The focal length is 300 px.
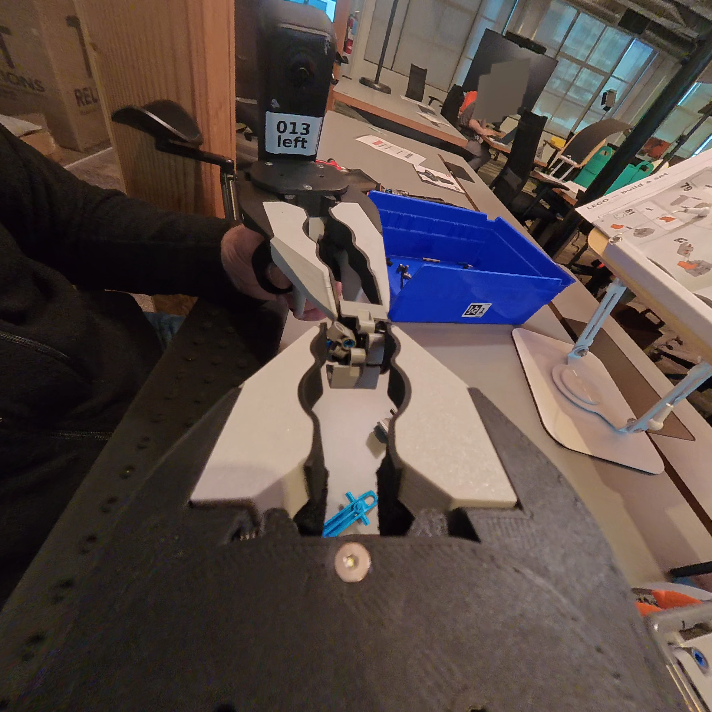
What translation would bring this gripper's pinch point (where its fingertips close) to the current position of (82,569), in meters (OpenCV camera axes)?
(-0.154, 0.134, 0.015)

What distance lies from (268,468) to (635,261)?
0.451 meters

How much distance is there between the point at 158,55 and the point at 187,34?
58 millimetres

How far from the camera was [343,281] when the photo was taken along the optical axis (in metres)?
0.223

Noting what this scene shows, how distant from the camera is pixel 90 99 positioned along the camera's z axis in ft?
6.675

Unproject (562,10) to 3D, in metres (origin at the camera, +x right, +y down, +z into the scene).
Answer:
(3.423, -5.730, 4.955)

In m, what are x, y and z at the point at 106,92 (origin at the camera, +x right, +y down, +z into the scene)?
(-0.412, -0.436, 0.494)

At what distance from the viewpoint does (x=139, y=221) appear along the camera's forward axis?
0.294m

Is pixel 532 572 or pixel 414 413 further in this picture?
pixel 414 413

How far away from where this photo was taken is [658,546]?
301 mm

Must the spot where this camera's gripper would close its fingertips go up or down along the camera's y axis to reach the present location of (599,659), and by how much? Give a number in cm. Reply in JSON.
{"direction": "down", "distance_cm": 5.5}

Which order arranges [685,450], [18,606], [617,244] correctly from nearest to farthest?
[18,606]
[617,244]
[685,450]

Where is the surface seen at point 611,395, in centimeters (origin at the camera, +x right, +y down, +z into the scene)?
(38.3, 5.9, 44.8)

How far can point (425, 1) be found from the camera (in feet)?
16.156

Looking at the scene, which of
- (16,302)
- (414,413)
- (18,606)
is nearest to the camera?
(414,413)

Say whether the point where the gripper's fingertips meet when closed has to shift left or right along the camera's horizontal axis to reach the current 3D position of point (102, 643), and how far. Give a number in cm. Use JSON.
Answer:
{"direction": "left", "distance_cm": 3.6}

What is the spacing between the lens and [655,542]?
30.4cm

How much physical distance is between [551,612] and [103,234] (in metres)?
0.402

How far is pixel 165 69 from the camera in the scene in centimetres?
47.1

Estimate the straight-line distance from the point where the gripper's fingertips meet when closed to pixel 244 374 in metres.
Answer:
0.171

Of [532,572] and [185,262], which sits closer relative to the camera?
[532,572]

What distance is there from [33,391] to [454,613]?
0.866 feet

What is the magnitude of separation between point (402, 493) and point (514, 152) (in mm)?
3100

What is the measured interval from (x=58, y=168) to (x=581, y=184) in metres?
3.419

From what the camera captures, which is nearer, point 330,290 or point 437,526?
point 437,526

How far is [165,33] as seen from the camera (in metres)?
0.443

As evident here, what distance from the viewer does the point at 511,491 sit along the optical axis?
0.065 meters
